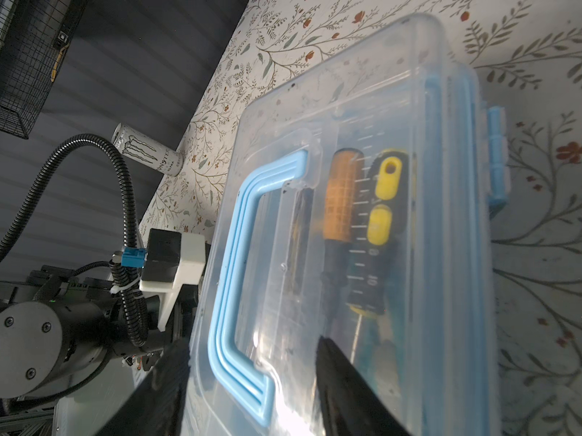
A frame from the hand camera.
how far forward must the claw go to be level with the handle near <233, 271>
8 centimetres.
left shift needed to align gripper with the handle near <233, 271>? Answer yes or no.
Yes.
